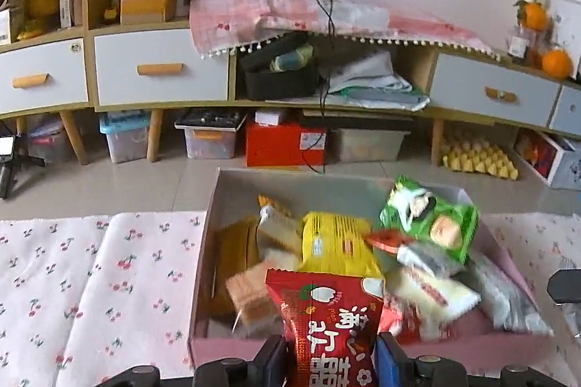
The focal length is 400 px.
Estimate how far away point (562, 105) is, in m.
1.128
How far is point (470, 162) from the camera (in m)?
1.257
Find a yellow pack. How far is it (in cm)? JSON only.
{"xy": [334, 246], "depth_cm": 29.6}
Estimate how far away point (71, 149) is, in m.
1.008
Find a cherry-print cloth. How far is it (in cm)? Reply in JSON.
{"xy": [30, 312], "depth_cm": 25.5}
